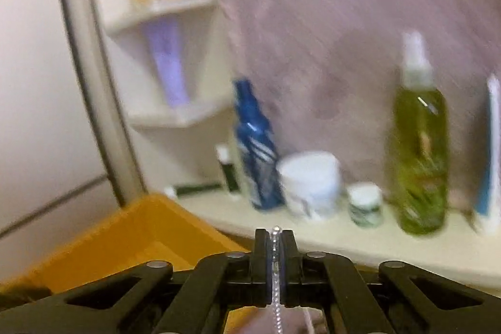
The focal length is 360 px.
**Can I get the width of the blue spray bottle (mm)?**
Looks like 38 millimeters.

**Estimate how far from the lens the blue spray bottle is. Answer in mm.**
Around 397 millimeters.

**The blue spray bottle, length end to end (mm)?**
About 153 millimeters, I think.

